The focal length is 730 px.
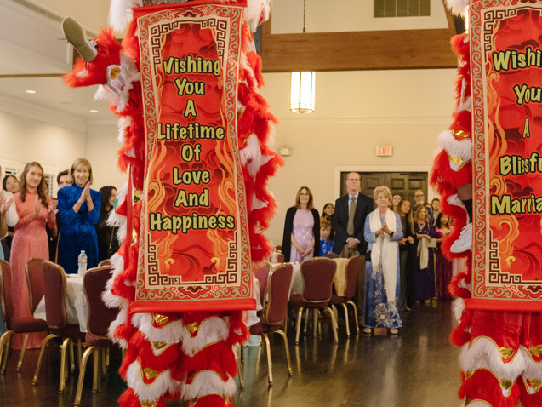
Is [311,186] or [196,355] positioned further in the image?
[311,186]

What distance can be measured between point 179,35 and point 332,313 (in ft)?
14.1

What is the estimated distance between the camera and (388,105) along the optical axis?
43.1ft

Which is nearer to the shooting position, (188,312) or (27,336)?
(188,312)

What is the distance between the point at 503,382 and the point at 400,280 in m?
5.37

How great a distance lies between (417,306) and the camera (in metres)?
10.1

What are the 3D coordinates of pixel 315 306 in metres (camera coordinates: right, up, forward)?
(0.39, -0.90, 6.30)

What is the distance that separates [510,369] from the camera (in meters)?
2.64

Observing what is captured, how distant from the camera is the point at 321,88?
13.5 metres

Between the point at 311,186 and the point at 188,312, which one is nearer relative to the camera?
the point at 188,312

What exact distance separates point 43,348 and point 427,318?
513 centimetres

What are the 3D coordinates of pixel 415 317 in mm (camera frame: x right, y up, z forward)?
(1746, -1371, 8652)

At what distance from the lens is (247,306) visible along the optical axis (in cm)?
305

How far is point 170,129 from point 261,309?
1962mm

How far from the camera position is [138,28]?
10.3 ft

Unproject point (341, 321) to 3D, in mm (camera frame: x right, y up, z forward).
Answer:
(814, -1352, 8302)

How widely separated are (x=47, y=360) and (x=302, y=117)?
29.0 feet

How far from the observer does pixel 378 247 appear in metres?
7.23

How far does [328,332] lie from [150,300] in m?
4.48

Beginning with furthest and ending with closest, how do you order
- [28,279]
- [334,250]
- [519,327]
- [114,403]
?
[334,250] → [28,279] → [114,403] → [519,327]

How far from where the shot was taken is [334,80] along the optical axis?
13.4 meters

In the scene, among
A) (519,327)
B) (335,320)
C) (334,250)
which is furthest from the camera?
(334,250)

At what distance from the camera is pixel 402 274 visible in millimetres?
8537
